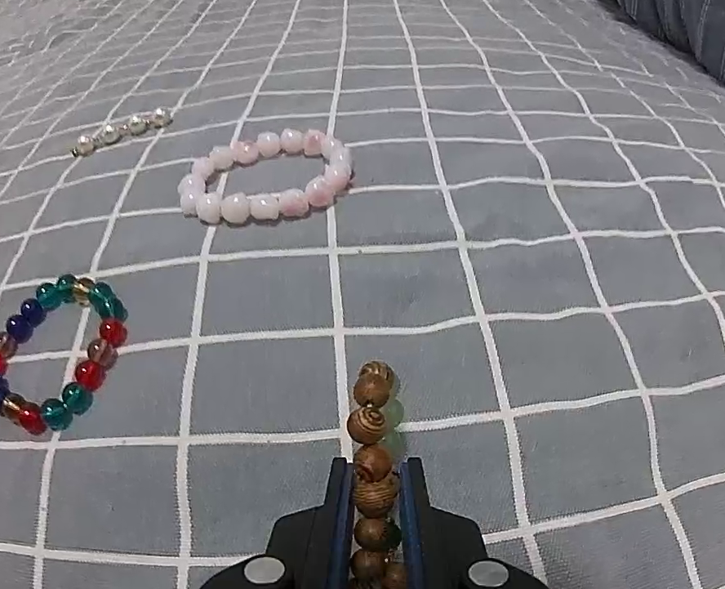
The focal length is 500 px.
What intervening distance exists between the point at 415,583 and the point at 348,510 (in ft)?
0.07

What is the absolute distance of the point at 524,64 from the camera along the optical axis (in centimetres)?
32.6

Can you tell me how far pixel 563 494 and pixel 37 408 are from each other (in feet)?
0.56

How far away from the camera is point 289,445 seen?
0.14 meters

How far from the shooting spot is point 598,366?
15.6 cm

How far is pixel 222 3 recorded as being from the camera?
48.2cm

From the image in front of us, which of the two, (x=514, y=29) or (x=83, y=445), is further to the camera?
(x=514, y=29)

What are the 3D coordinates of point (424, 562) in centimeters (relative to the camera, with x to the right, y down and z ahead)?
(1.0, 4.3, 7.3)

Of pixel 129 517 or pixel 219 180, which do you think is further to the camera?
pixel 219 180

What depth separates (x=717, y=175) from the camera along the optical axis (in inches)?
8.73

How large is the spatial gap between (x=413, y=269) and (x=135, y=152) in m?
0.17

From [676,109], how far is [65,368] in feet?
1.24

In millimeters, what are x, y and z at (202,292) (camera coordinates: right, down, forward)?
(-59, -2, 179)

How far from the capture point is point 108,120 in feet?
0.94

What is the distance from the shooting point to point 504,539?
0.399 ft

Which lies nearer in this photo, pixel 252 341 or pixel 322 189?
pixel 252 341

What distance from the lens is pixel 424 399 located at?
0.15m

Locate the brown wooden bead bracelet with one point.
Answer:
[374,439]
